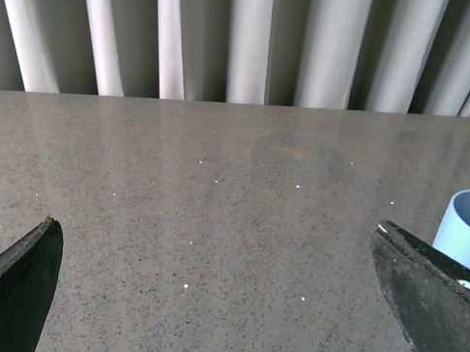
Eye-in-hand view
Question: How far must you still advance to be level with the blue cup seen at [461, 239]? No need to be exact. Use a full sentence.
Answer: The blue cup seen at [461, 239] lies ahead of the gripper tips, along the gripper axis, by 16 centimeters.

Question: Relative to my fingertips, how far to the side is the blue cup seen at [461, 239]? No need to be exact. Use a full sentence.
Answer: Relative to the jaws, the side-to-side position of the blue cup seen at [461, 239] is 22 centimeters right.

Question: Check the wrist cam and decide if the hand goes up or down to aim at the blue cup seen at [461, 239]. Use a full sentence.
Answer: To be aimed dead at the blue cup seen at [461, 239], I should move in my camera view down.

